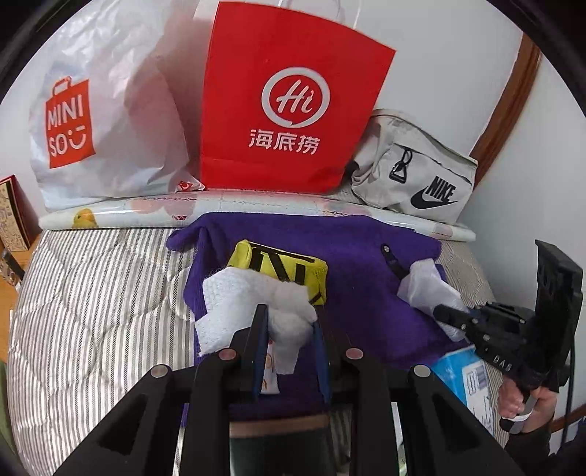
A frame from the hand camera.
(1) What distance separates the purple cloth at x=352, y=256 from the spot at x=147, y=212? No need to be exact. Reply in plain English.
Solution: Straight-line distance, the purple cloth at x=352, y=256 to the spot at x=147, y=212: 27 cm.
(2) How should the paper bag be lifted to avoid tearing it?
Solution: It should be lifted gently by its handles, without pulling sharply on the paper.
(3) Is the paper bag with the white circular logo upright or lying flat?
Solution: Upright
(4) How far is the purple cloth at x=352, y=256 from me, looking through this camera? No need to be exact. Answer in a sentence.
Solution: Measured from the camera, the purple cloth at x=352, y=256 is 30 cm away.
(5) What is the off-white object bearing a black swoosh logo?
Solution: It is a Nike bag.
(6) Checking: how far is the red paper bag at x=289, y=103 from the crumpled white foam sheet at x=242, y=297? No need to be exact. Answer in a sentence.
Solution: The estimated distance from the crumpled white foam sheet at x=242, y=297 to the red paper bag at x=289, y=103 is 24 cm.
